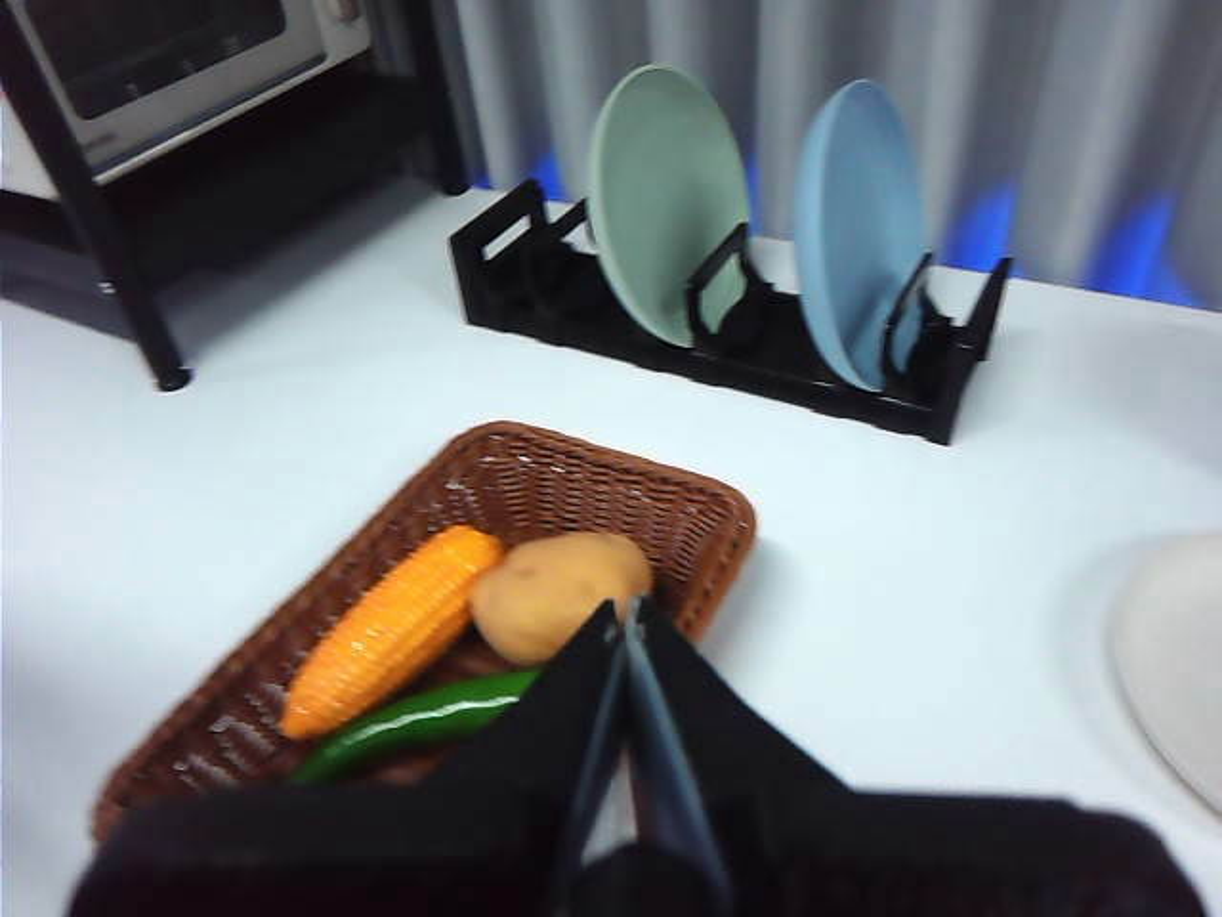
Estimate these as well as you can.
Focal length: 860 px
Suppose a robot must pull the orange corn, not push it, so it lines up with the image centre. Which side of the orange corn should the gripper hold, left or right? Right.
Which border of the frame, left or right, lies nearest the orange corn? Left.
